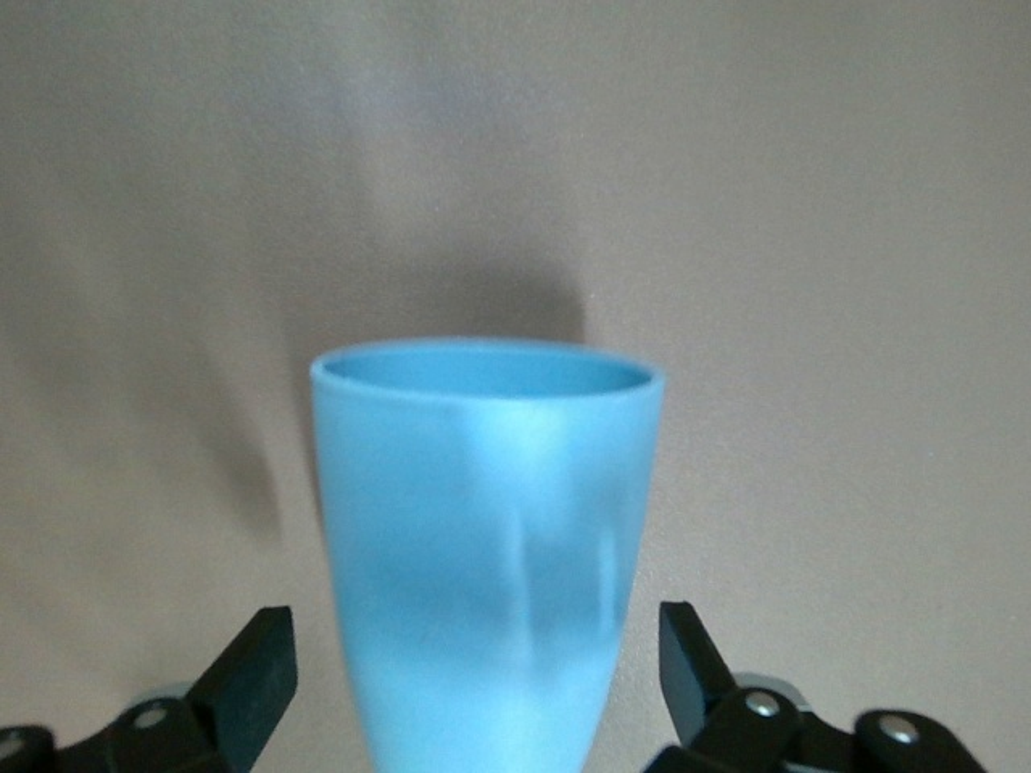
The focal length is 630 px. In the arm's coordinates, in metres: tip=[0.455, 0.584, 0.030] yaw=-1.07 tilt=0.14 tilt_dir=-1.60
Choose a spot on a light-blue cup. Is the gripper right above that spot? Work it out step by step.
Light-blue cup: at (485, 462)
Where the gripper would land: (478, 615)
Gap right in the picture ≈ 0.001 m
Gap up in the picture ≈ 0.052 m
Picture right, in the arm's axes = (cos(yaw), sin(yaw)) = (cos(-1.07), sin(-1.07)) = (0.480, -0.877)
Picture up, in the arm's axes = (-sin(yaw), cos(yaw)) = (0.877, 0.480)
Move = gap right · picture right + gap up · picture up = 0.001 · (0.480, -0.877) + 0.052 · (0.877, 0.480) = (0.046, 0.024) m
New position = tip + move = (0.455, 0.584) + (0.046, 0.024) = (0.501, 0.608) m
Length of the move = √(0.046² + 0.024²) = 0.052 m
Lined up (within 0.02 m)? 0.052 ≥ 0.02, so no
